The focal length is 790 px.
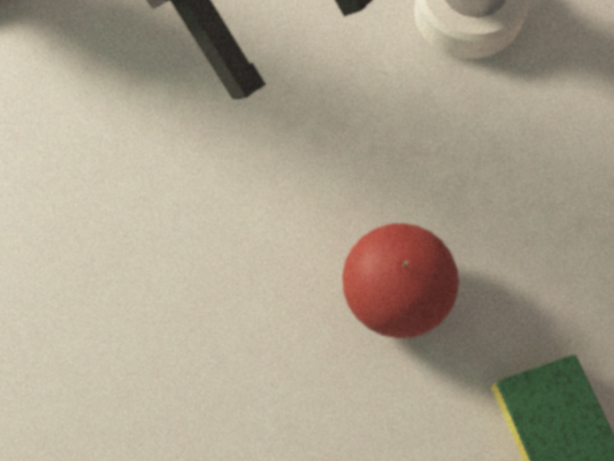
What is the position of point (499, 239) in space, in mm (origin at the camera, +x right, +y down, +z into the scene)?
(145, 7, 610)

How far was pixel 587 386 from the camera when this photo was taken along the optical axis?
55.2cm

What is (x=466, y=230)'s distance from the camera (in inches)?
24.12

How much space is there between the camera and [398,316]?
53.1 cm

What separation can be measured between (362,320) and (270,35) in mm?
265

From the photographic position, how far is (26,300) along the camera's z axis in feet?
1.983

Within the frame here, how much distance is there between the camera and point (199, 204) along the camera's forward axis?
2.049ft

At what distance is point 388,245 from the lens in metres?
0.536

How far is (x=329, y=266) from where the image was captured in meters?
0.607

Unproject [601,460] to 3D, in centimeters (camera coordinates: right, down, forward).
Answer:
(19.3, 15.1, 53.7)

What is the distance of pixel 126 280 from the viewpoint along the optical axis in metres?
0.607

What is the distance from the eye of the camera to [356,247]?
55.2 cm

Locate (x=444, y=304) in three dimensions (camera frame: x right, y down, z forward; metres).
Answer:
(0.091, 0.049, 0.537)
